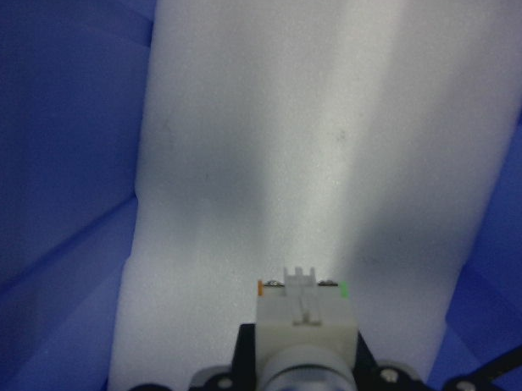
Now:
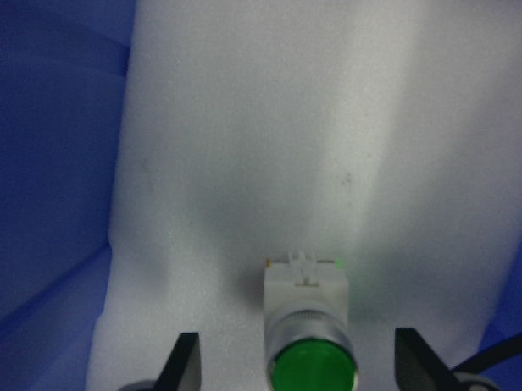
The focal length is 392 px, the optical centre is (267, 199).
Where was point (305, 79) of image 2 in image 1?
[305, 48]
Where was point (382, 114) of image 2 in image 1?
[372, 79]
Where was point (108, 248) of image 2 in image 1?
[134, 199]
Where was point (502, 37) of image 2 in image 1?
[475, 10]
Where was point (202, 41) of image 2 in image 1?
[216, 15]
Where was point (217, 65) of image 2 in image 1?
[229, 36]
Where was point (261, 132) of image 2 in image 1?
[267, 95]
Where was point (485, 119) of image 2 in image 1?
[461, 83]
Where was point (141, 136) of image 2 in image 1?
[163, 99]
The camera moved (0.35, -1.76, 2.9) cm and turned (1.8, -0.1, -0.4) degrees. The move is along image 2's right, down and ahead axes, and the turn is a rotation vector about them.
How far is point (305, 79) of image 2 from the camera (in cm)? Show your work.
Same point in image 1: (305, 48)
Lens distortion: small
Without the rotation = (305, 48) rotated by (-1.8, 0.1, 0.4) degrees = (306, 62)
Shift in y = 62 − 79 = -17 px
Pixels from centre = 62 − 199 = -137 px
Depth = (focal length × move down − pixels from centre × move ahead) ÷ shift = (392 × (-1.76) − (-137) × 2.9) ÷ (-17) = (-689.92 − (-397.3)) ÷ (-17) = -292.62 ÷ (-17) = 17.2 cm
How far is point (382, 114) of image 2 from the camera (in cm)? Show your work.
Same point in image 1: (372, 79)
Lens distortion: small
Without the rotation = (372, 79) rotated by (-1.8, 0.1, 0.4) degrees = (373, 93)
Shift in y = 93 − 114 = -21 px
Pixels from centre = 93 − 199 = -106 px
Depth = (focal length × move down − pixels from centre × move ahead) ÷ shift = (392 × (-1.76) − (-106) × 2.9) ÷ (-21) = (-689.92 − (-307.4)) ÷ (-21) = -382.52 ÷ (-21) = 18.2 cm
